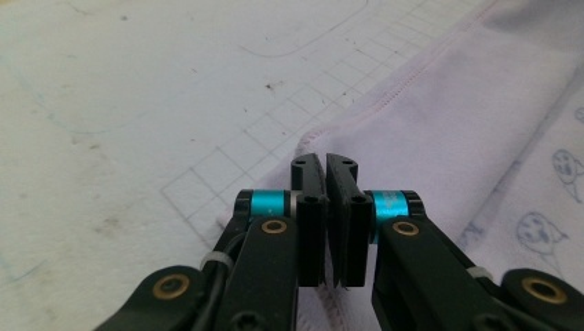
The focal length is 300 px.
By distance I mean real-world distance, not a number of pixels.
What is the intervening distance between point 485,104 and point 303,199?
0.578 feet

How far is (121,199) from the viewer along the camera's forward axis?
6.11 inches

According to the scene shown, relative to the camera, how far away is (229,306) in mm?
49

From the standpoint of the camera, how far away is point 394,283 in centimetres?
6.6

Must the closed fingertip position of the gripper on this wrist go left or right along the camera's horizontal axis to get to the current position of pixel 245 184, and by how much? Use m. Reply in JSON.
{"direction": "left", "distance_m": 0.035}

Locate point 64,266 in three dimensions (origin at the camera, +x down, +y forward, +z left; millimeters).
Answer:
(46, 135, 104)

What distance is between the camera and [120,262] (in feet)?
0.448

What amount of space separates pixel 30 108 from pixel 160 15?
0.126m

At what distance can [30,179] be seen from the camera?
6.33 inches

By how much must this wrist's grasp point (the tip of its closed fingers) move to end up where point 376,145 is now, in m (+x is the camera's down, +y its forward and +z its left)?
(-0.019, 0.060, -0.039)

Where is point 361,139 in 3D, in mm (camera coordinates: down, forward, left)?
(-15, 175, -40)

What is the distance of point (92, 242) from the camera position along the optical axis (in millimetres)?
142

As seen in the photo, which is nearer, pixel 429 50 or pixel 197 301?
pixel 197 301

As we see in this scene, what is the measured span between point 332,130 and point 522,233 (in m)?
0.108

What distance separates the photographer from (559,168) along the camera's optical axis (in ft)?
0.560

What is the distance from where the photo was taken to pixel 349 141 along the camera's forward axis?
174mm

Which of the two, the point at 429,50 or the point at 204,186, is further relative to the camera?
the point at 429,50

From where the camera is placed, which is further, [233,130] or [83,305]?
[233,130]

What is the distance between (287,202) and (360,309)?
0.162 ft

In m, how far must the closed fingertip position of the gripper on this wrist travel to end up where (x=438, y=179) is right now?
0.084

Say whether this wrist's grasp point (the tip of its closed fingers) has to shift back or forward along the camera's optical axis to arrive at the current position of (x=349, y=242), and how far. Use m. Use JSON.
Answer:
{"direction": "back", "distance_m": 0.033}

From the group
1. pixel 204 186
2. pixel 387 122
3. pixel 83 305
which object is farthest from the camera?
pixel 387 122

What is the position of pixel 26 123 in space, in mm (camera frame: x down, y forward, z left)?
(-26, 183, 164)

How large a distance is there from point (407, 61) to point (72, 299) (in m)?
0.249

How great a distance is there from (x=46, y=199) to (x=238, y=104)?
0.386 feet

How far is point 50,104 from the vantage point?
19.4 centimetres

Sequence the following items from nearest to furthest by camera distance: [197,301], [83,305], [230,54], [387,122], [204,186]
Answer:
[197,301], [83,305], [204,186], [387,122], [230,54]
